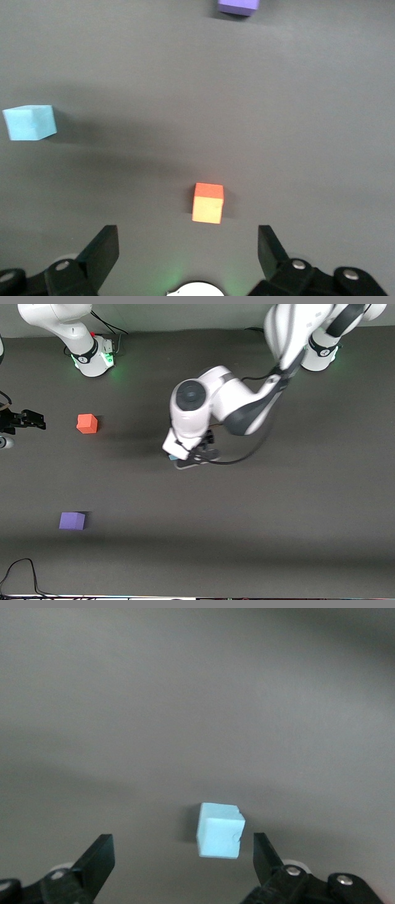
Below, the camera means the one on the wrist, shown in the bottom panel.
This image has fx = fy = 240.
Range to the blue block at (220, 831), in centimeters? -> The blue block at (220, 831) sits about 34.2 cm away.
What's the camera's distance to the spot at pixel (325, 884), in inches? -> Its depth is about 4.0 in.
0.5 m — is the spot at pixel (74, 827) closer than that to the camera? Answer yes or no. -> Yes.
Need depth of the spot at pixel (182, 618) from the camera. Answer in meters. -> Roughly 0.341 m.
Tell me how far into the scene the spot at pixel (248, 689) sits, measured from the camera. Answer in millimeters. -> Depth: 367 mm.
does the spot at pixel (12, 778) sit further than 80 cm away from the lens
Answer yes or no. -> No.
